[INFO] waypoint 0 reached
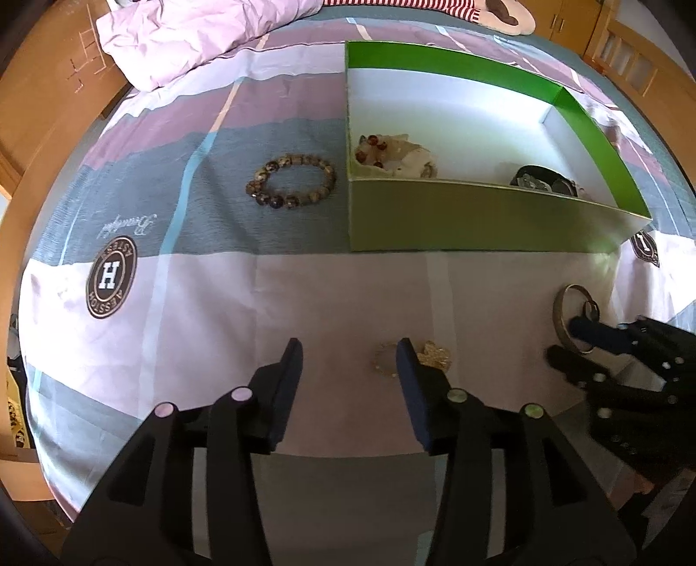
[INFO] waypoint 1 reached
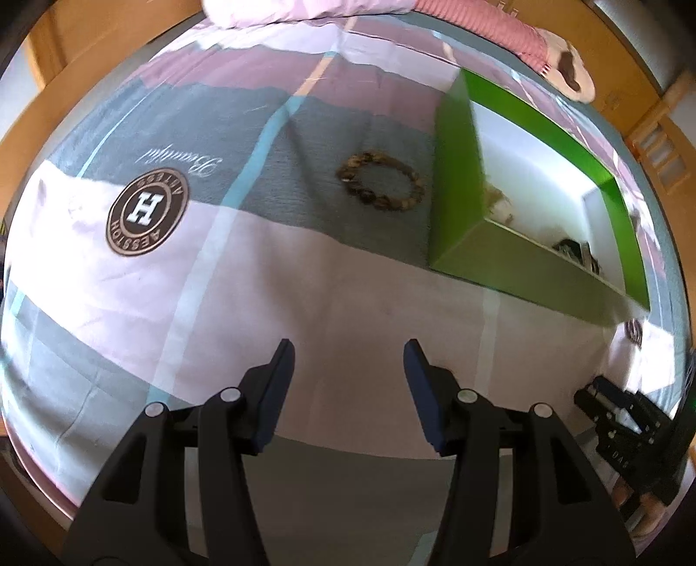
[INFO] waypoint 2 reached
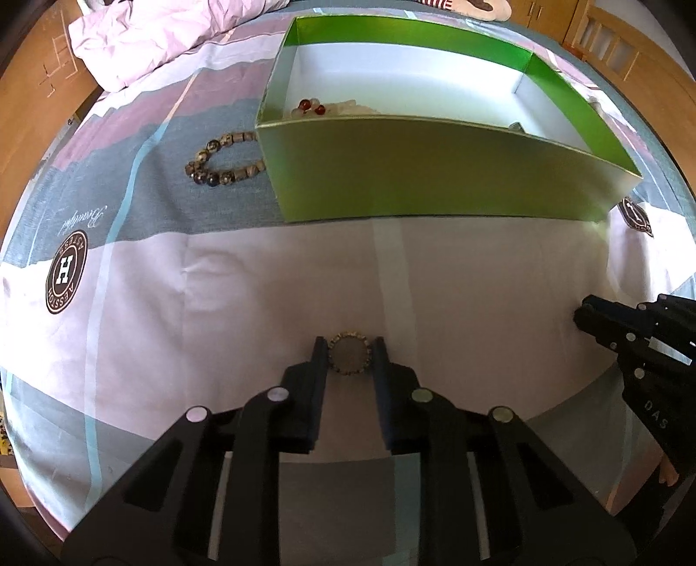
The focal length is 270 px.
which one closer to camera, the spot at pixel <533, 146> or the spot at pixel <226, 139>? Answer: The spot at pixel <533, 146>
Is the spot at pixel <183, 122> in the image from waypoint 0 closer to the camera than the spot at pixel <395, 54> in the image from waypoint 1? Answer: Yep
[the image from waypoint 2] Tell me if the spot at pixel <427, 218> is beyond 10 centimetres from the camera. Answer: Yep
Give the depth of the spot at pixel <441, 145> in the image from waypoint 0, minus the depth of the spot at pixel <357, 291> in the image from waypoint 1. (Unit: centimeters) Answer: 5.0 centimetres
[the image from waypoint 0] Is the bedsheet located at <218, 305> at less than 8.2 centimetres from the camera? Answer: Nope
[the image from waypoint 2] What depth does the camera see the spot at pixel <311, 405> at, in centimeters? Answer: Roughly 8.0 centimetres
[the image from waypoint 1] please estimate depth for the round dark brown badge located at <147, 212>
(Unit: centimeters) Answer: Roughly 16.3 centimetres
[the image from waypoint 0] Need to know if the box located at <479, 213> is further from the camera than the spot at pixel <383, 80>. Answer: Nope
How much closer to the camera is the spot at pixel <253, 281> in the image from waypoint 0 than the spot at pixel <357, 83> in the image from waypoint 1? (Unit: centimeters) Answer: 8.3 centimetres
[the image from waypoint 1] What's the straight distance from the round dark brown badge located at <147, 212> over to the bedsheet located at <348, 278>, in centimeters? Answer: Roughly 16.7 centimetres
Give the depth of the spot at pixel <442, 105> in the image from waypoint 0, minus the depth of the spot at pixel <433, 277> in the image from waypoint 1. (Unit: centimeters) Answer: 6.3 centimetres
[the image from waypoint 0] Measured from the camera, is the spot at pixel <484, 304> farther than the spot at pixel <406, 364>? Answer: Yep
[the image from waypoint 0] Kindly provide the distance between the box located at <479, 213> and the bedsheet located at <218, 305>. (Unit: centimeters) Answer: Roughly 17.6 centimetres
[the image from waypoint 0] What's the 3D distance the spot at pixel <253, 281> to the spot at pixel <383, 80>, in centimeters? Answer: Roughly 24.6 centimetres
